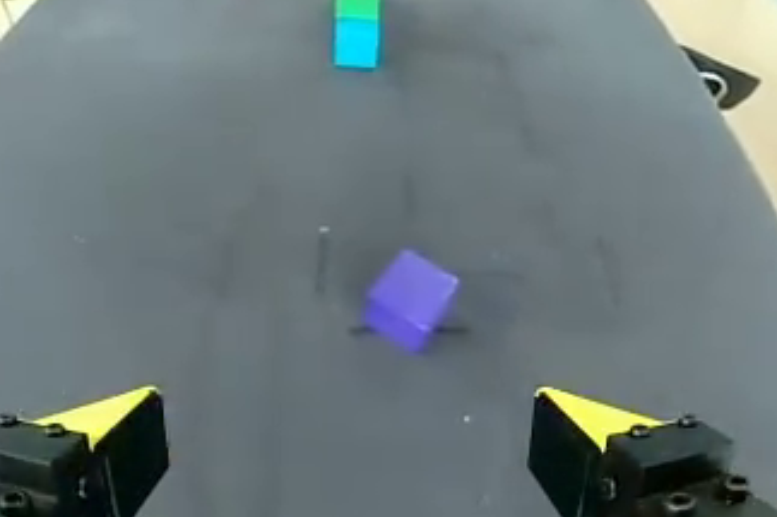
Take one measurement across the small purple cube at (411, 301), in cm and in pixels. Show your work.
Real span ~ 3.1 cm
Endpoints: (378, 281), (442, 320)
Span in pixels = sqrt((442 - 378)**2 + (320 - 281)**2) = 75 px
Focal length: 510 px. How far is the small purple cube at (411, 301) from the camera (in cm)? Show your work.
Distance from the camera = focal length * real span / span in pixels = 510 * 3.1 / 75 = 21.1 cm
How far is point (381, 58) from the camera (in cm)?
36.2
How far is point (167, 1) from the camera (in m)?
0.41
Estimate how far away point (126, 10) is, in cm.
40.5
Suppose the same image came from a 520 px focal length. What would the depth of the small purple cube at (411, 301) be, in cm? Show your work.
Distance from the camera = focal length * real span / span in pixels = 520 * 3.1 / 75 = 21.5 cm
